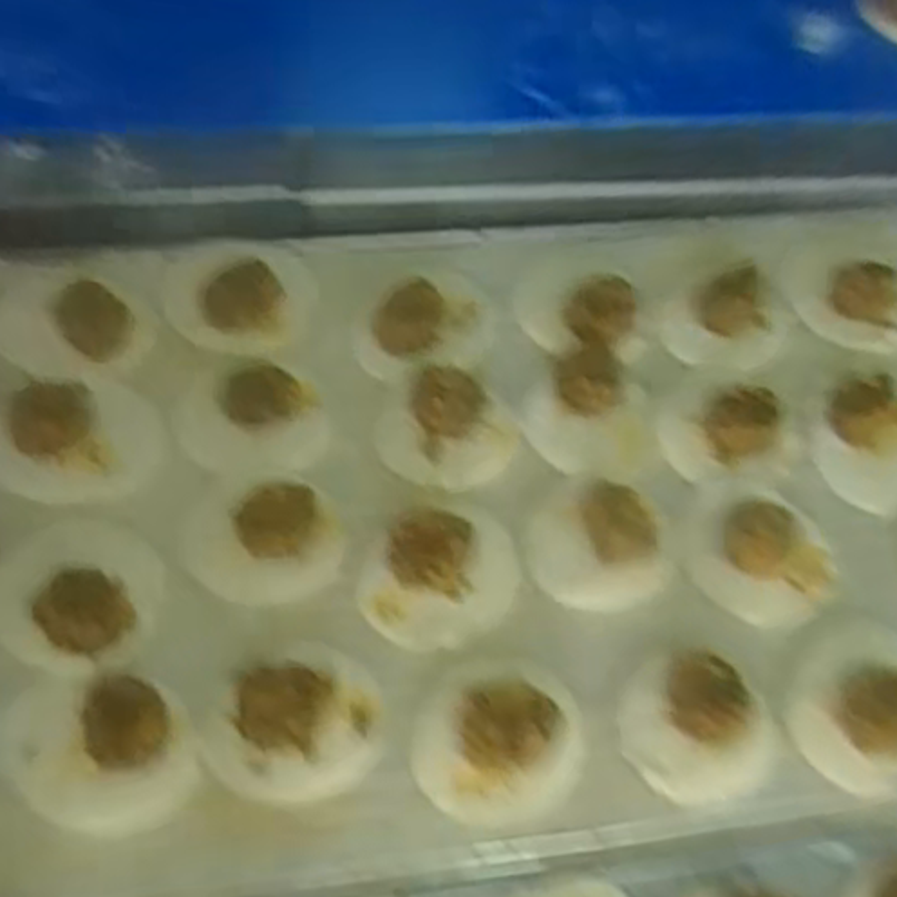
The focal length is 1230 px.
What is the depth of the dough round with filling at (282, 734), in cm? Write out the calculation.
Edge pixels: (204, 726), (382, 726)
Actual size ≈ 8.7 cm
Size in pixels = 382 - 204 = 178 px
Depth = focal length × actual size / size in pixels = 1230 × 8.7 / 178 = 60.1 cm
